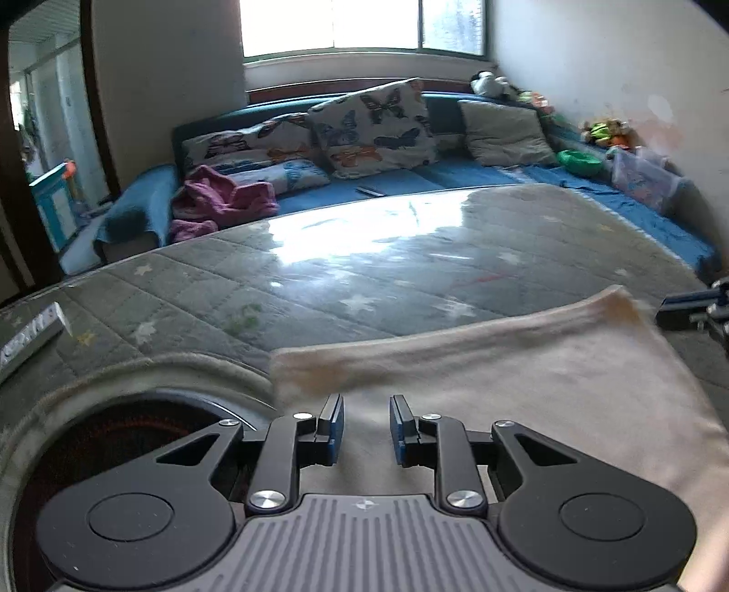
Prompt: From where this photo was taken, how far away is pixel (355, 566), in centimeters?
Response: Approximately 4.6 cm

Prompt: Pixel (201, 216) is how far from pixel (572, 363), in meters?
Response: Approximately 1.181 m

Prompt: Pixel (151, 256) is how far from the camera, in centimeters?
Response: Approximately 33.5 cm

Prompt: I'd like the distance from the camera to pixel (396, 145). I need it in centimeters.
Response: Approximately 152.3 cm

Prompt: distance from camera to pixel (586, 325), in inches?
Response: Approximately 8.9 in

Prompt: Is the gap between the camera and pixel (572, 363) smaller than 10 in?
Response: Yes

